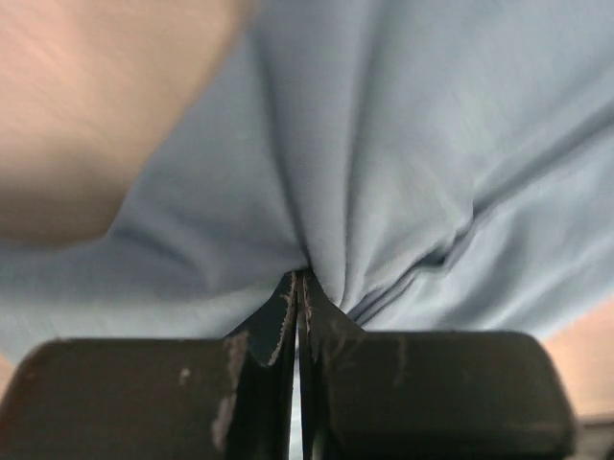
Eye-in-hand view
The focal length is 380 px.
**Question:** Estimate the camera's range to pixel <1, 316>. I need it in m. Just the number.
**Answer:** 0.132

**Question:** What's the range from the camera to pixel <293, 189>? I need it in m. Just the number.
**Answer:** 0.130

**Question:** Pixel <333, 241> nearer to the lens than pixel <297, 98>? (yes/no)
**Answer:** no

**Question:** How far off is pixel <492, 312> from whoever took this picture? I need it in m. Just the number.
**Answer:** 0.180

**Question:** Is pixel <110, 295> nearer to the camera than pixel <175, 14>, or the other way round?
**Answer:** pixel <175, 14>

